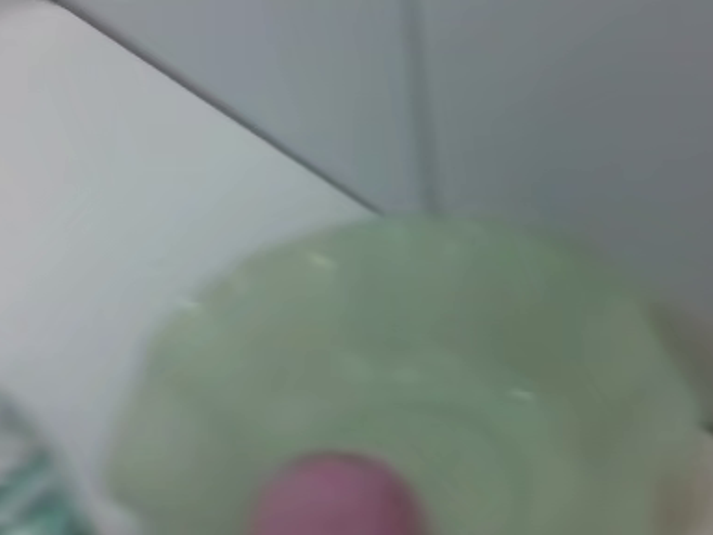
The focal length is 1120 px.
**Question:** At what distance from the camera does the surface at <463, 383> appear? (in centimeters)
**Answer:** 48.6 cm

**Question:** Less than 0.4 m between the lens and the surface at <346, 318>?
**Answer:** nope

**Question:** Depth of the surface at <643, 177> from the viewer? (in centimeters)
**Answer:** 41.1 cm

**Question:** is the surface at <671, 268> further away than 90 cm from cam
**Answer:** nope

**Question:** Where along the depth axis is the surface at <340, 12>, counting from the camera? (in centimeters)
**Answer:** 51.3 cm

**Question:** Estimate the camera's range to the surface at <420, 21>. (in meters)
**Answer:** 0.469 m

